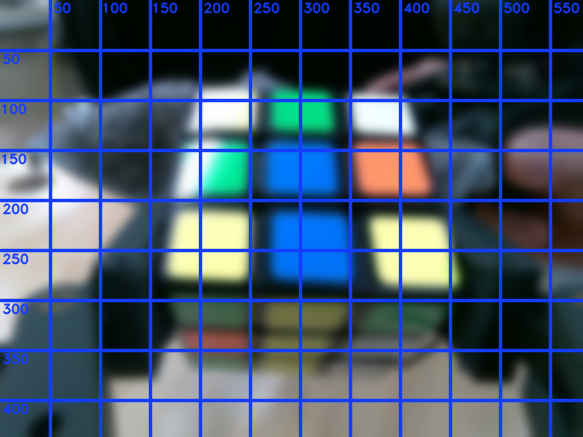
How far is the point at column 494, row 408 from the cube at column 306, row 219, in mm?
218

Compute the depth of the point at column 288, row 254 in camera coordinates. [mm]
79

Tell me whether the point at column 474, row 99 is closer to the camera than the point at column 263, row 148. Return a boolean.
false

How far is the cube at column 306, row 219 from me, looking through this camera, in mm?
84

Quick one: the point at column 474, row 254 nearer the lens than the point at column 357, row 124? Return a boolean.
true

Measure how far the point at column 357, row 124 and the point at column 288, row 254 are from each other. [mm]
40

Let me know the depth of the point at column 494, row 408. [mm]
236

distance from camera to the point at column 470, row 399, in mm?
240

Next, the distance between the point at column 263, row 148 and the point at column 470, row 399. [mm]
221

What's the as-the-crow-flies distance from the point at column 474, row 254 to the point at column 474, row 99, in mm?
122

